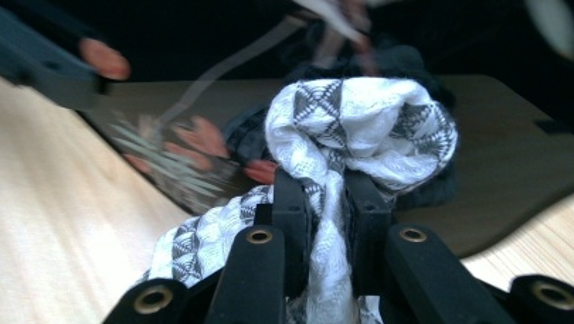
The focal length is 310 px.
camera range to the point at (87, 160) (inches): 8.3
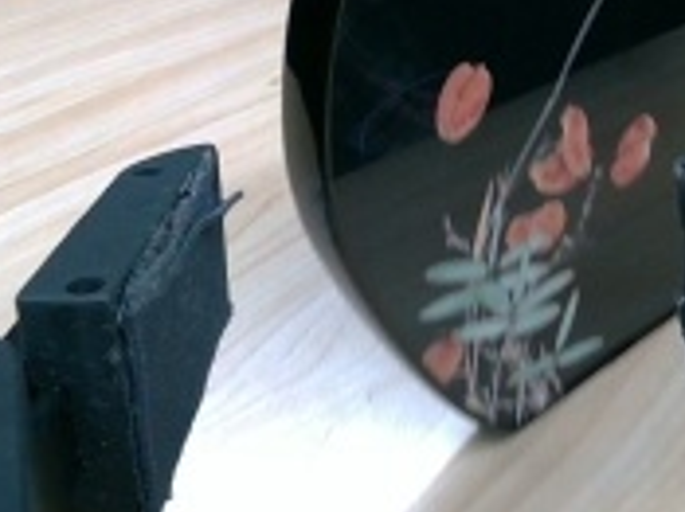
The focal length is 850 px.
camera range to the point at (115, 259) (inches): 3.2
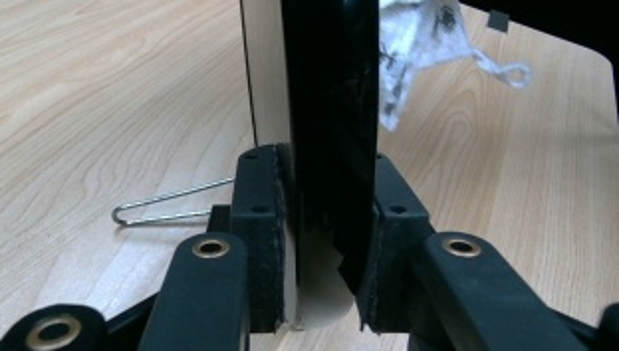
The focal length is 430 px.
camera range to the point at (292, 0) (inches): 2.7
